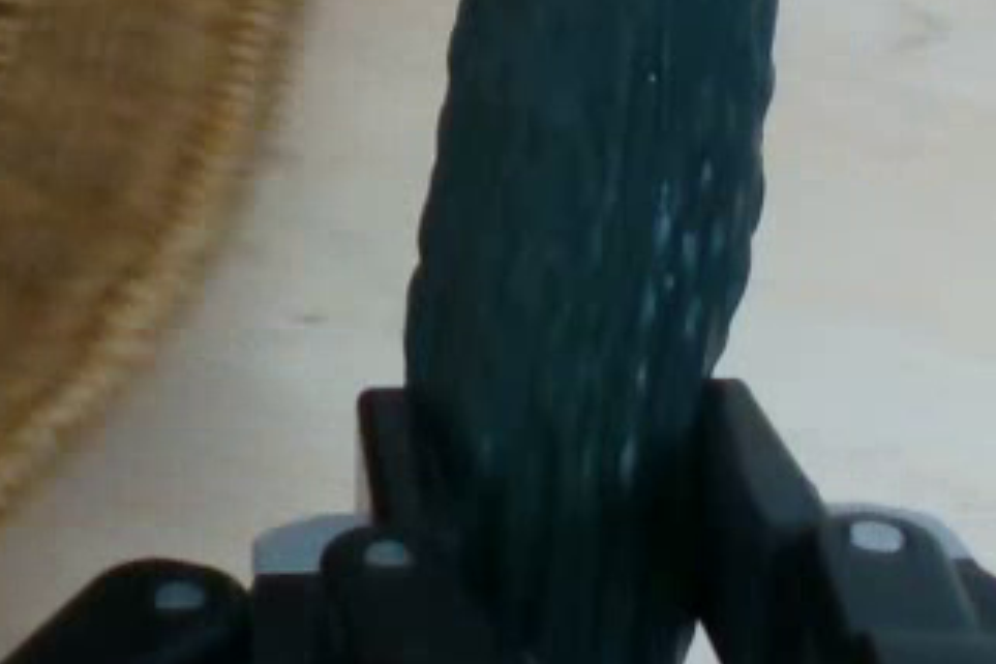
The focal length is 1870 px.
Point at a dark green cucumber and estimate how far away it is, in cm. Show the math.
Location: (597, 200)
Opposite edges: (444, 116), (758, 159)
Size in pixels = √((758 - 444)² + (159 - 116)²) = 317 px
Actual size ≈ 3.1 cm
Depth = focal length × actual size / size in pixels = 1870 × 3.1 / 317 = 18.3 cm
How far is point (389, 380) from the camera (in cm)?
33.4
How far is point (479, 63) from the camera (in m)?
0.186
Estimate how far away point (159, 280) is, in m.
0.260
